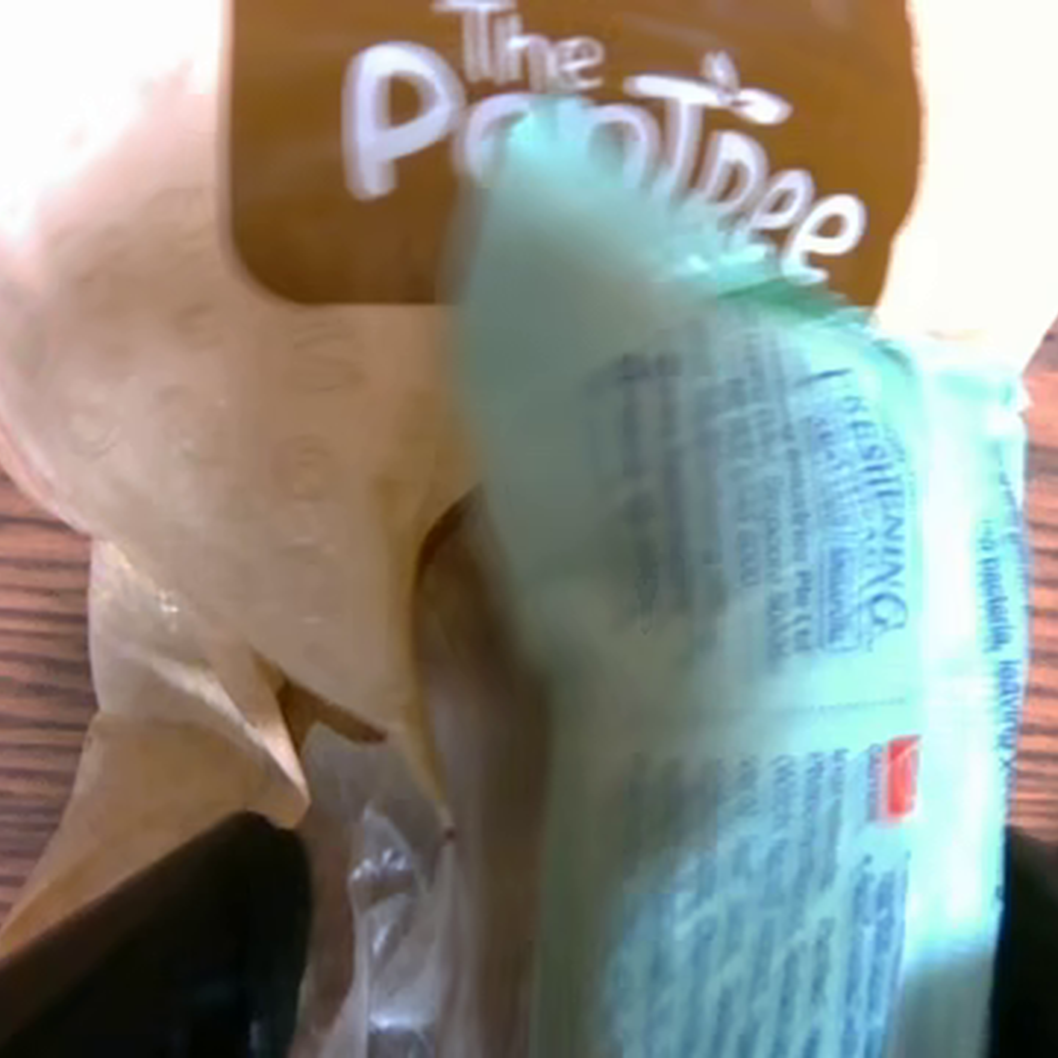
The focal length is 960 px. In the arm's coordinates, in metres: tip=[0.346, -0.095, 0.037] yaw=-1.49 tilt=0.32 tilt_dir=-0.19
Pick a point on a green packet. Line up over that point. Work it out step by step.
Green packet: pixel (750, 459)
Spot straight below the gripper: (590, 716)
Offset right in the picture ≈ 0.005 m
Offset up in the picture ≈ 0.043 m
Picture right, in the arm's axes = (cos(yaw), sin(yaw)) = (cos(-1.49), sin(-1.49)) = (0.081, -0.997)
Picture up, in the arm's axes = (-sin(yaw), cos(yaw)) = (0.997, 0.081)
Move = offset right × picture right + offset up × picture up = 0.005 × (0.081, -0.997) + 0.043 × (0.997, 0.081) = (0.043, -0.002) m
Goal = tip + move = (0.346, -0.095) + (0.043, -0.002) = (0.389, -0.097) m
Distance to move = √(0.043² + (-0.002)²) = 0.043 m
Lined up before moving (within 0.02 m)? 0.043 ≥ 0.02, so no
